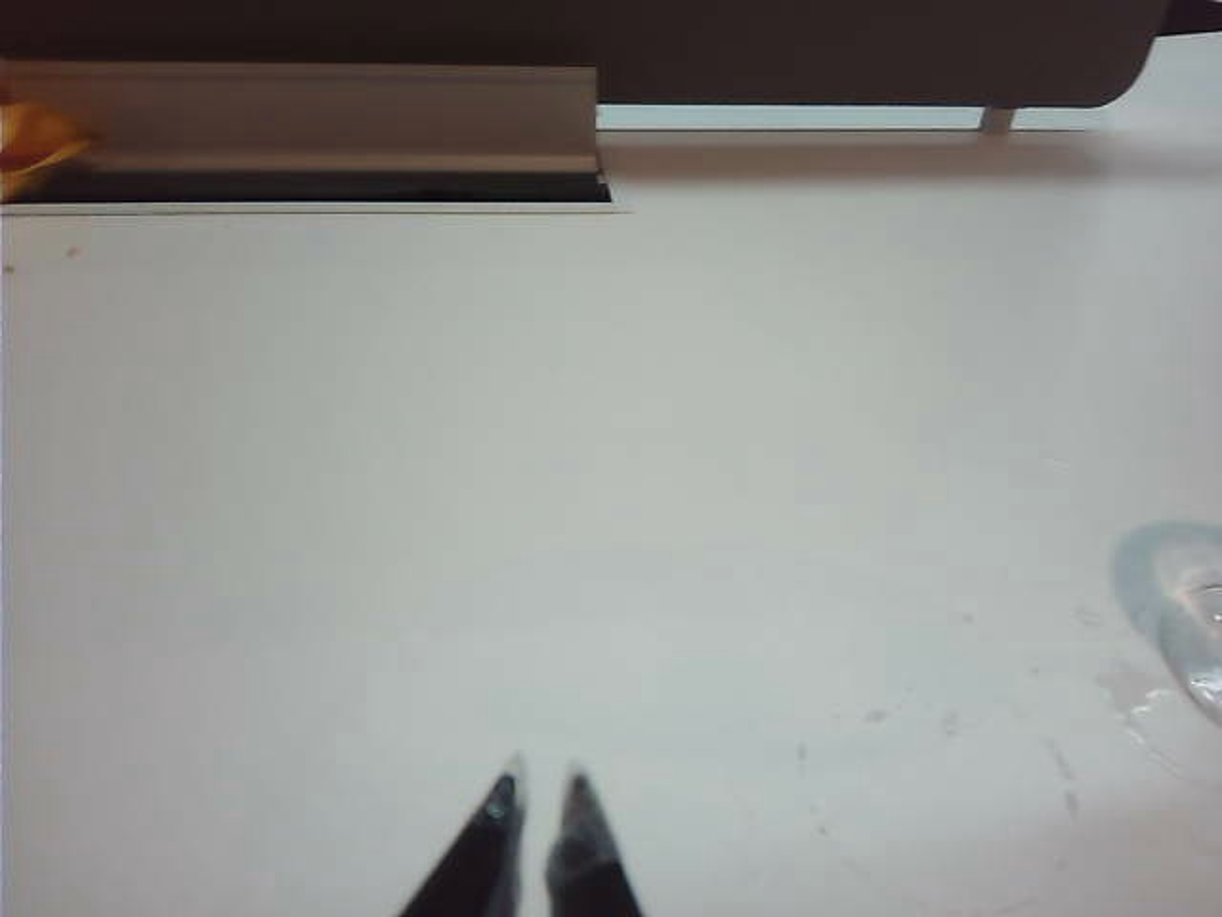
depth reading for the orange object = 52.4 cm
